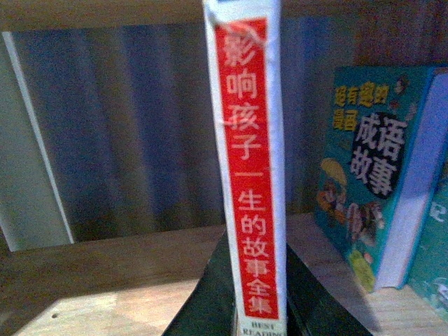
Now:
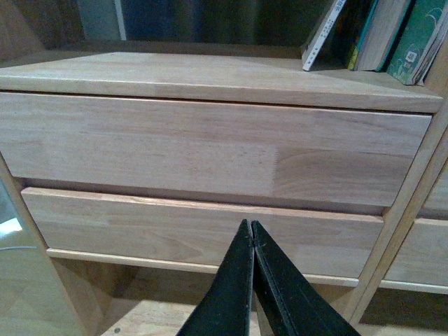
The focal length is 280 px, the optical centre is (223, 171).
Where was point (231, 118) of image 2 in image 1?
out of view
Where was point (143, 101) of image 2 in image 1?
out of view
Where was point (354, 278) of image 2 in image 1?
out of view
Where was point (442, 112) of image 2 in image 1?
out of view
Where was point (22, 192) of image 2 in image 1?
out of view
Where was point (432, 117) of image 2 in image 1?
out of view
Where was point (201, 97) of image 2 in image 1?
out of view
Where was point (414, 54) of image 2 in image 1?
out of view
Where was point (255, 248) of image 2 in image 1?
on the gripper
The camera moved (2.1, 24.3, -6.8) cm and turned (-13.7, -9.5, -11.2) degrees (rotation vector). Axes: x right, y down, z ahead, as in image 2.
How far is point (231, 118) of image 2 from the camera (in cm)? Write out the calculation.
In image 1: out of view, so can't triangulate
Estimated depth ≈ 33.0 cm
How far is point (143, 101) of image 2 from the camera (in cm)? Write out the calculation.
In image 1: out of view, so can't triangulate
Estimated depth ≈ 33.0 cm
